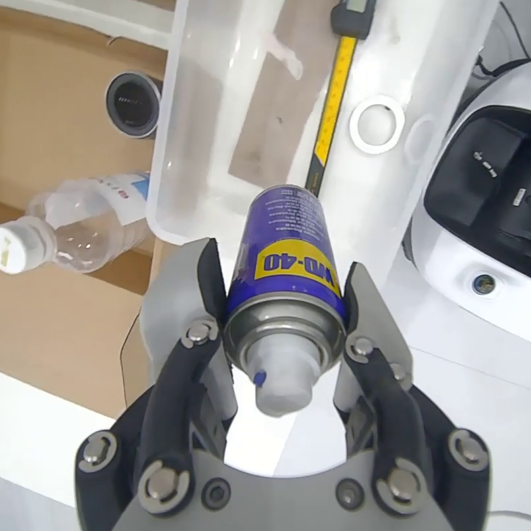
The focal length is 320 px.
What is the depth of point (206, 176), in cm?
32.6
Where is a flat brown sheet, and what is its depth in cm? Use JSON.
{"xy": [270, 108], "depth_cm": 30.0}
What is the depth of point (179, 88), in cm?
22.3
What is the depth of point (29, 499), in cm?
195.7
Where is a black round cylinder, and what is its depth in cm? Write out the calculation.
Location: (133, 104)
Edges: (129, 136), (135, 72)
Apparent span = sqrt((135 - 129)^2 + (136 - 72)^2) = 64 px
Physical span: about 4.9 cm
Depth = focal length * physical span / apparent span = 320 * 4.9 / 64 = 24.5 cm
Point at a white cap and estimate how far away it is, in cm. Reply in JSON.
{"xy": [18, 248], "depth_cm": 17.4}
